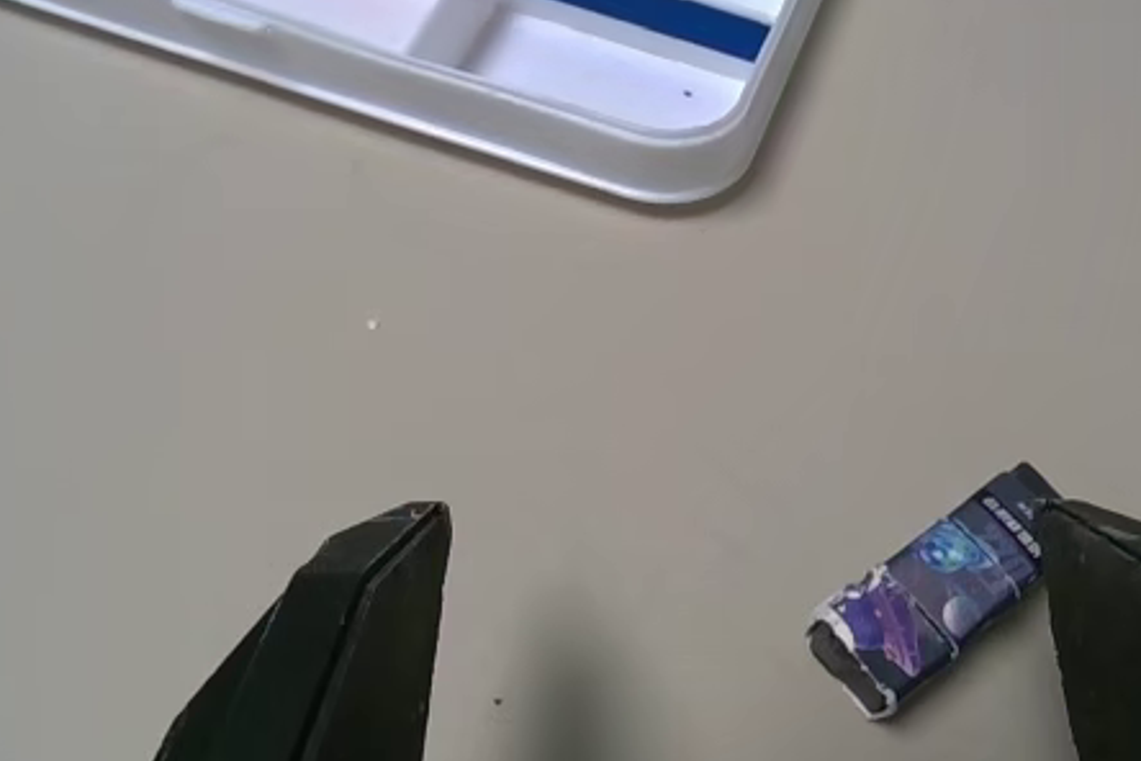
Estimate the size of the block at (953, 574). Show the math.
Actual size ≈ 4.4 cm
Edges: (836, 678), (1050, 489)
Size in pixels = √((1050 - 836)² + (678 - 489)²) = 286 px
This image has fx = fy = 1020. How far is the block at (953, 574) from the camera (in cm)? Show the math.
Distance = focal length × actual size / size in pixels = 1020 × 4.4 / 286 = 15.7 cm
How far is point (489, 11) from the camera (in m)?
0.20
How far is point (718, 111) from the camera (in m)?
0.20
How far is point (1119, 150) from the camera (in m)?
0.20
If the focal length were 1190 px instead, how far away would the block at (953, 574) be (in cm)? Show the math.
Distance = focal length × actual size / size in pixels = 1190 × 4.4 / 286 = 18.3 cm
